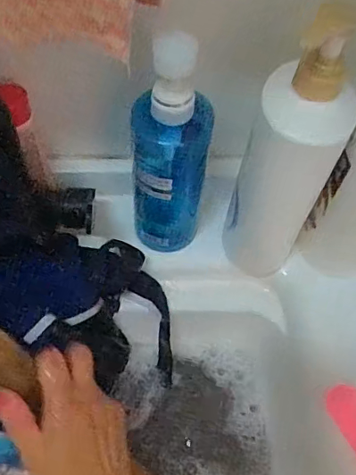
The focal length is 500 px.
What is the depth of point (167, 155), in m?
0.43
